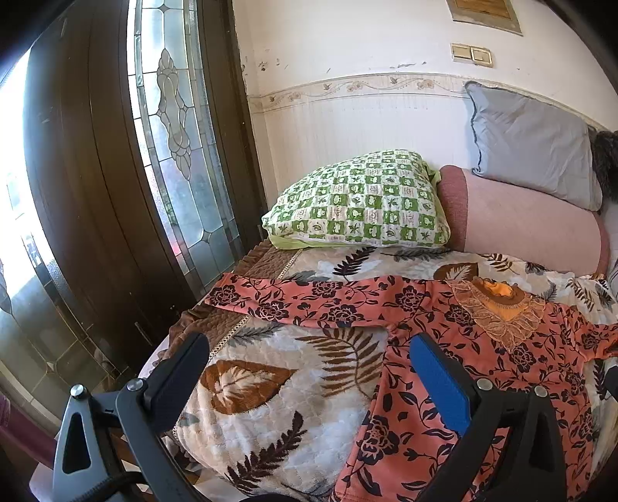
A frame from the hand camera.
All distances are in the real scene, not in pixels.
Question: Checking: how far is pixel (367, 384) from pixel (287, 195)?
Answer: around 56.7cm

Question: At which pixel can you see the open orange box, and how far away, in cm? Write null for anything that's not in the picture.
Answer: null

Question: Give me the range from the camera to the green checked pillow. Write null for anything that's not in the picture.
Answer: around 59.9cm

